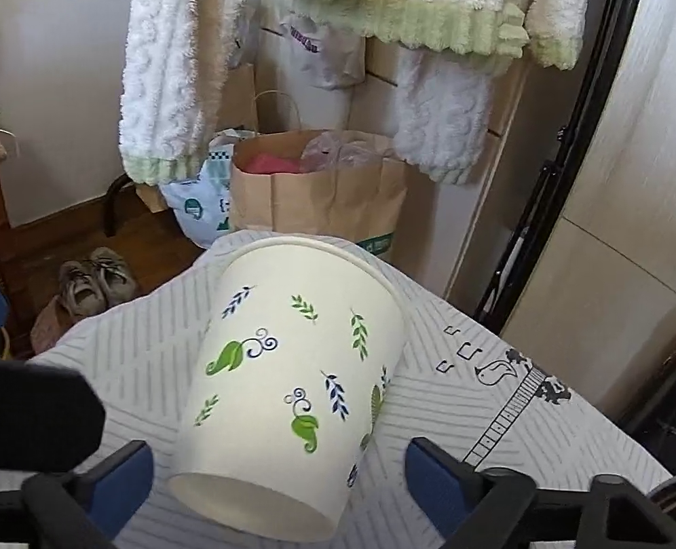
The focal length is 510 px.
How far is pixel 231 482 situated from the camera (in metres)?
0.121

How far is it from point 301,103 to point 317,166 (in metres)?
0.390

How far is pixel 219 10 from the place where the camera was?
0.646 metres

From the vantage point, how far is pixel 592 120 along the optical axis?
505 mm

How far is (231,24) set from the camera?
67.3 centimetres

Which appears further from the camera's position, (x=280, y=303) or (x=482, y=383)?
(x=482, y=383)

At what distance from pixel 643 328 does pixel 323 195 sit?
23.72 inches

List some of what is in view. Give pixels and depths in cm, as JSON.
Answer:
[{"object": "patterned tablecloth", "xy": [476, 404], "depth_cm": 21.0}]

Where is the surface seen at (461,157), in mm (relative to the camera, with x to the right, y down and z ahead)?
(220, -209, 866)

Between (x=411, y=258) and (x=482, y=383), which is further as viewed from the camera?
(x=411, y=258)

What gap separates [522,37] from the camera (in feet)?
1.638

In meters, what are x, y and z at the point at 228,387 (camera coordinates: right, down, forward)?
(-0.030, 0.031, 0.136)

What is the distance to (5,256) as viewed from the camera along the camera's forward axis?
0.801 m

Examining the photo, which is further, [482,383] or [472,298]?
[472,298]

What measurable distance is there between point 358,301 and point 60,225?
1.316m

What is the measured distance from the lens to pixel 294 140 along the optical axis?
0.982m

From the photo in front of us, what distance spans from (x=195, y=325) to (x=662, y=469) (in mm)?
238

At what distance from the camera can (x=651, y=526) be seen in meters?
0.066
